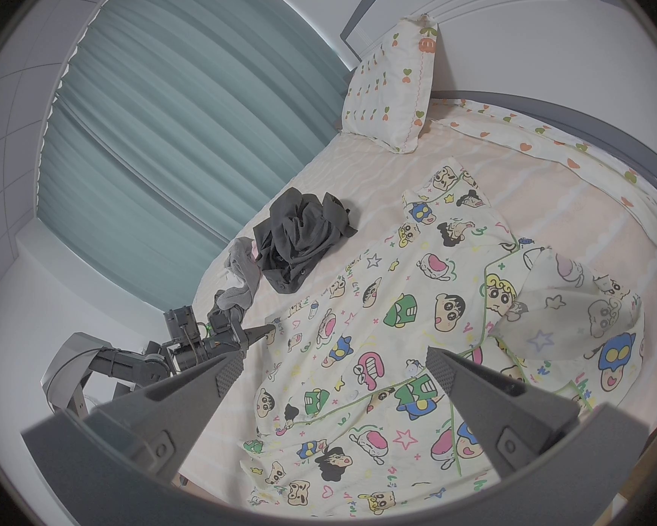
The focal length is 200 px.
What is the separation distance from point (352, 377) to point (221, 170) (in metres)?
1.570

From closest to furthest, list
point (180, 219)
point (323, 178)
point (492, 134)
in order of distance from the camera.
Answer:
1. point (492, 134)
2. point (323, 178)
3. point (180, 219)

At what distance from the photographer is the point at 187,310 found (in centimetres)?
30.9

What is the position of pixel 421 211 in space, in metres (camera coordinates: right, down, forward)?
(0.166, -0.090, 0.320)

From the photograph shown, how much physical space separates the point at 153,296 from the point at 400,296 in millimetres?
2794

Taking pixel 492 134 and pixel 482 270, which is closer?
pixel 482 270

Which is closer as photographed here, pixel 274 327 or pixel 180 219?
pixel 274 327

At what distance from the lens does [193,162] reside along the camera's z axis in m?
1.175

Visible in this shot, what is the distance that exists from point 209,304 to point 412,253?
1046 millimetres

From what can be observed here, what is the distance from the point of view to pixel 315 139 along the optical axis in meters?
1.265

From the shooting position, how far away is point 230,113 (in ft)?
3.371

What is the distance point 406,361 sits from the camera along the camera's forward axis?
0.212m

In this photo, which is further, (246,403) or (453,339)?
(246,403)

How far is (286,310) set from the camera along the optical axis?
1.390ft

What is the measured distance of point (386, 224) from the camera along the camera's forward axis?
1.192 feet

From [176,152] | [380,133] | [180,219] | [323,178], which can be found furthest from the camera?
[180,219]

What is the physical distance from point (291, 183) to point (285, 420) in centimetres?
112.9

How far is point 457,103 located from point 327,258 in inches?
24.85

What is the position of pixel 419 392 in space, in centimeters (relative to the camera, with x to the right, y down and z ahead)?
(10.1, 14.4, 18.2)

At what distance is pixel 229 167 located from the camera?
1266 millimetres

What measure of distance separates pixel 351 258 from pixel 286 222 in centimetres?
17.0

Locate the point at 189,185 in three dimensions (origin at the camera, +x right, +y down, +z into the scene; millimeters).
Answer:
(-1106, -601, 1281)

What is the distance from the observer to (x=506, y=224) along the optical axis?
0.204 m
